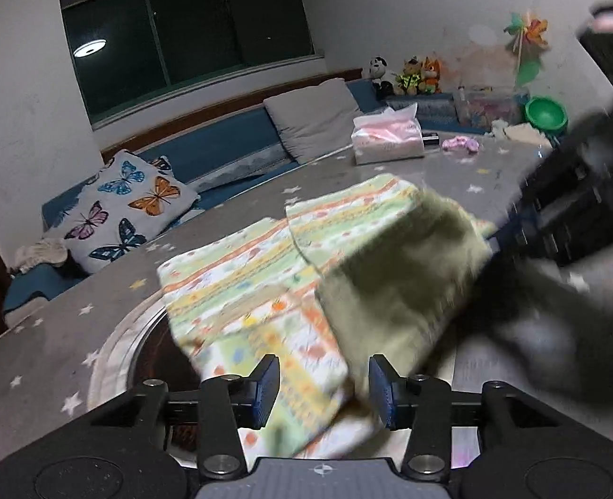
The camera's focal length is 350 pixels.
- What's the distance to point (592, 341) from the camera position? Tell me briefly.
- 0.17m, roughly.
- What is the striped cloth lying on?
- The star-print table
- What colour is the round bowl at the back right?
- Green
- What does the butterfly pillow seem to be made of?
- Fabric
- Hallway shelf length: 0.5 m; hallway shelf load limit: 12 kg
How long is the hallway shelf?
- The hallway shelf is 0.5 m long.
- The butterfly cushion at (129, 211) — depth? Tell me briefly.
- Around 1.35m.
